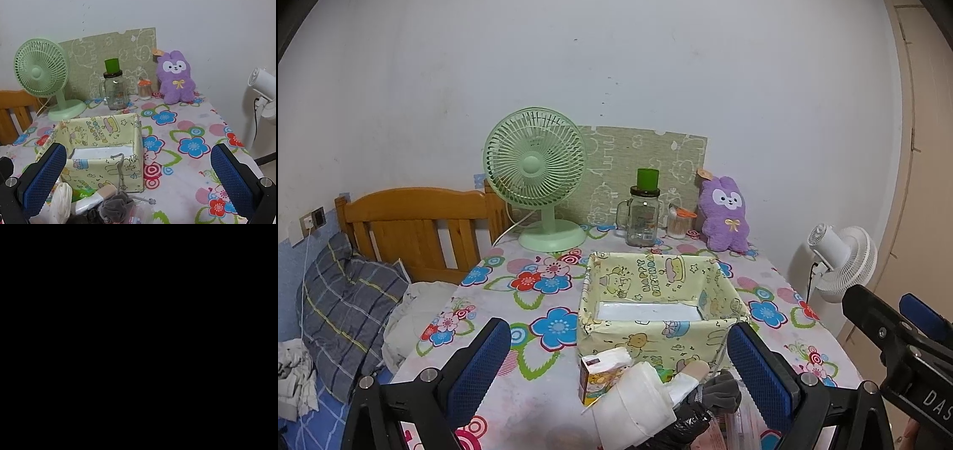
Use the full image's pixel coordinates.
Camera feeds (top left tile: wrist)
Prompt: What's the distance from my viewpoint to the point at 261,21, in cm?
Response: I'd say 62.0 cm.

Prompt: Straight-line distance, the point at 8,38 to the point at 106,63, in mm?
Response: About 573 mm apart.

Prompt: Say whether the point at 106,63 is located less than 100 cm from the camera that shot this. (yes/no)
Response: yes

